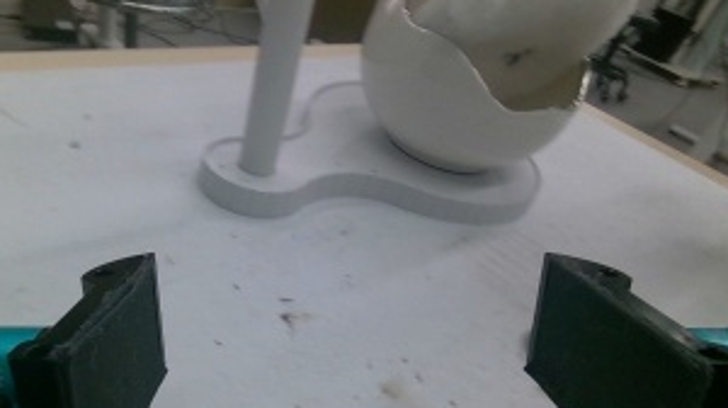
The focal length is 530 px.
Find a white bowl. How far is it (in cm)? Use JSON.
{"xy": [442, 115], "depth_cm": 29.3}
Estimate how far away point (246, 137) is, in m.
0.269
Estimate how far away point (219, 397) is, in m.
0.185
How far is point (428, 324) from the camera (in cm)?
24.2
